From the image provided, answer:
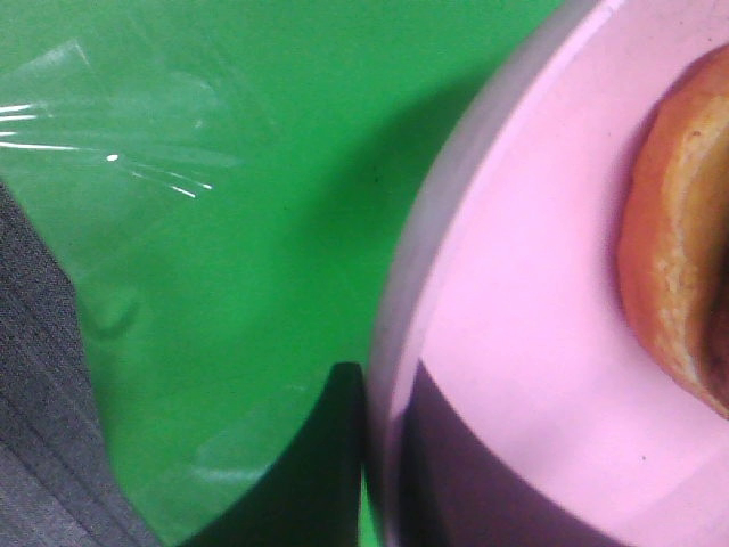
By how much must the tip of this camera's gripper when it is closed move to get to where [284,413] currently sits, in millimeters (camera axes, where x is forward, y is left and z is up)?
(98, 31, -30)

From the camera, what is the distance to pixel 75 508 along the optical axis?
752 mm

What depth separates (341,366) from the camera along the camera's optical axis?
0.113 meters

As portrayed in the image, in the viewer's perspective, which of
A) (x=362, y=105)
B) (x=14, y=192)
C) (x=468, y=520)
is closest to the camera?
(x=468, y=520)

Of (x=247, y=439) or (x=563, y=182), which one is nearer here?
(x=563, y=182)

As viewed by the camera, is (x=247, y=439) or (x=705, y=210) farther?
(x=247, y=439)

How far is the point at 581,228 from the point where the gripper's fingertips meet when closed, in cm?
6.6

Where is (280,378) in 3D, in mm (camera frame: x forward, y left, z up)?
(215, 32, -47)

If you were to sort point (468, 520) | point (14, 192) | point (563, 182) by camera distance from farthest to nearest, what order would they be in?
1. point (14, 192)
2. point (563, 182)
3. point (468, 520)

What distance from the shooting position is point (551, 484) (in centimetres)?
15.2

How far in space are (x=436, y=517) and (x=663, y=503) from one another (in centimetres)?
13.4

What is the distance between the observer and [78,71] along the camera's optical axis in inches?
6.56

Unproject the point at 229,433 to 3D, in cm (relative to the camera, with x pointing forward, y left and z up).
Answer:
(21.0, 5.0, -6.6)

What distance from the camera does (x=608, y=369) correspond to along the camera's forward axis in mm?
153

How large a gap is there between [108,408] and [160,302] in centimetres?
3.9

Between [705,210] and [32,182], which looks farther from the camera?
[32,182]

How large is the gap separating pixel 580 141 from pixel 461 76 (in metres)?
0.105

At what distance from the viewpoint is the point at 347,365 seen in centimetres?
11.4

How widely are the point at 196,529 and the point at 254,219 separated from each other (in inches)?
4.63

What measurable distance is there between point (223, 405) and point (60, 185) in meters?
0.092

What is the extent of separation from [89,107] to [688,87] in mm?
160

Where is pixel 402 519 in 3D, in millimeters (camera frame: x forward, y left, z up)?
(65, -4, -30)

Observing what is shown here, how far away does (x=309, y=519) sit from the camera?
0.064 meters

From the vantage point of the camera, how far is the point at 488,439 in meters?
0.138

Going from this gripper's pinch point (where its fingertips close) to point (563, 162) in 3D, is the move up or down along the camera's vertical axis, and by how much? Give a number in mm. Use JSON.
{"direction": "up", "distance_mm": 51}

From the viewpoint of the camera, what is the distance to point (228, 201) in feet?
0.630

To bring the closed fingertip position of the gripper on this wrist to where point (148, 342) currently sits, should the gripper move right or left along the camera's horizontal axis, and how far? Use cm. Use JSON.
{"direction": "left", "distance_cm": 7.2}
